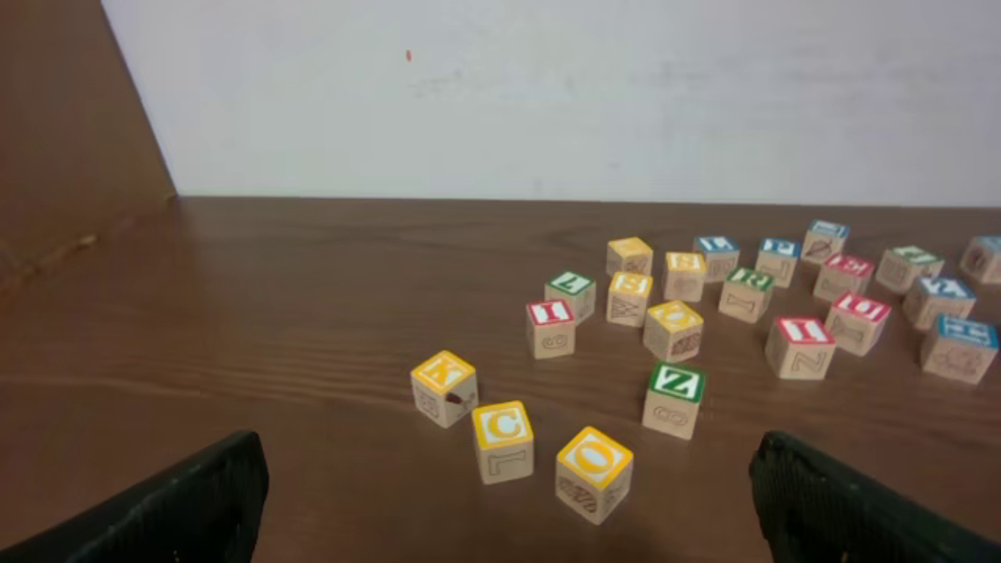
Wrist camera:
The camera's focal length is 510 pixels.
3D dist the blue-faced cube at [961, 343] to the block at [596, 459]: 26.0 centimetres.
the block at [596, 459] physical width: 4.0 centimetres.
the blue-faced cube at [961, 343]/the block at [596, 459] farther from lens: The blue-faced cube.
